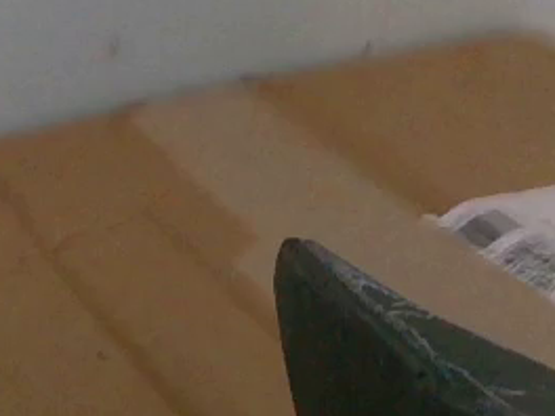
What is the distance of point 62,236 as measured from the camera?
0.228 m

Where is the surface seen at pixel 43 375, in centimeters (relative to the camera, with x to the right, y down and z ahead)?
(-5.1, 3.7, 19.3)

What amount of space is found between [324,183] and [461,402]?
18.2 cm

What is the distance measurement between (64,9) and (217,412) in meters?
0.119

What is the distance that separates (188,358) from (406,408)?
11.2cm

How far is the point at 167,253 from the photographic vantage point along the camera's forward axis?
0.760ft

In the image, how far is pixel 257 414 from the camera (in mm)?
199

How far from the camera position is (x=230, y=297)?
0.225 m

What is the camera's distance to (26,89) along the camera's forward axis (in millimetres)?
250

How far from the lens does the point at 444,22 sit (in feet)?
1.174

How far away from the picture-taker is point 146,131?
27.2cm

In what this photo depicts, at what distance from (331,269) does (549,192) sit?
0.568ft

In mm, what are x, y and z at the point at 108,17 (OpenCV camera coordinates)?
(-49, -55, 257)

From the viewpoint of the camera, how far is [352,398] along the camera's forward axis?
0.117 metres

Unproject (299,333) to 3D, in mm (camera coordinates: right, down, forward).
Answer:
(2, 19, 140)

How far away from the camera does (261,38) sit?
11.84 inches

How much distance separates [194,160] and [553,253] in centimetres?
9.9
